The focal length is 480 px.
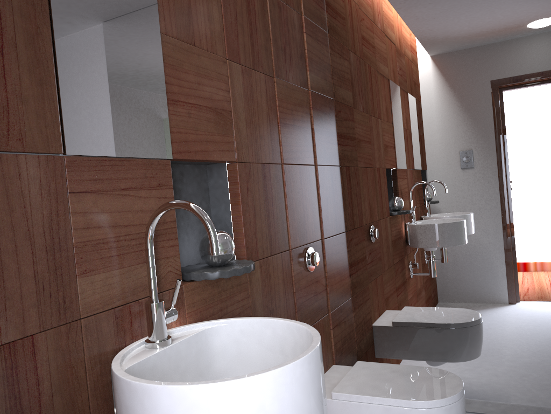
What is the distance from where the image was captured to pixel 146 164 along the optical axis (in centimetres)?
112

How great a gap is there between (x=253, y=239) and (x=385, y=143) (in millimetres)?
960

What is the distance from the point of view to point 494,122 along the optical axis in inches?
78.1

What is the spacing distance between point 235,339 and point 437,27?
163cm

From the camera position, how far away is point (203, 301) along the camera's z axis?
1273 mm

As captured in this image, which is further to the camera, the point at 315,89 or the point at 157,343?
the point at 315,89

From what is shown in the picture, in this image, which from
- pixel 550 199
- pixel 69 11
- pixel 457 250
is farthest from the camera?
pixel 457 250

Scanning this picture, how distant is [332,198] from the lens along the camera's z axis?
2.17 meters

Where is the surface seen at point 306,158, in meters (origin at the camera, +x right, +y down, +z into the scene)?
(0.13, -0.20, 1.96)

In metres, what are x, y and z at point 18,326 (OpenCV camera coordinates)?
(-0.44, 0.20, 0.81)

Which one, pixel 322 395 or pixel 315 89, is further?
pixel 315 89

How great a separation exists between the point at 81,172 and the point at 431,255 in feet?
5.34

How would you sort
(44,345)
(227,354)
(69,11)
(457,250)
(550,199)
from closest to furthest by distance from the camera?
(44,345)
(69,11)
(227,354)
(550,199)
(457,250)

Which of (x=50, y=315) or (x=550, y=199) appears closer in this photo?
(x=50, y=315)

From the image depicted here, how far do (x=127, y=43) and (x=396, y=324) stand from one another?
172 cm

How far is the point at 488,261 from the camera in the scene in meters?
2.03

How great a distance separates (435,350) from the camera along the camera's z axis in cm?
215

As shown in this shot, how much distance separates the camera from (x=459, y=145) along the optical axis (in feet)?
6.73

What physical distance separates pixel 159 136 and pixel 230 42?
1.65 ft

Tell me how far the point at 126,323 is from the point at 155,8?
2.48 ft

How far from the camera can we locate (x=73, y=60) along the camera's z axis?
95 cm

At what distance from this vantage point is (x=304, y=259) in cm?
186

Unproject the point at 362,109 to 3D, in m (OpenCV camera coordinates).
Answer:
(0.41, -0.45, 2.23)
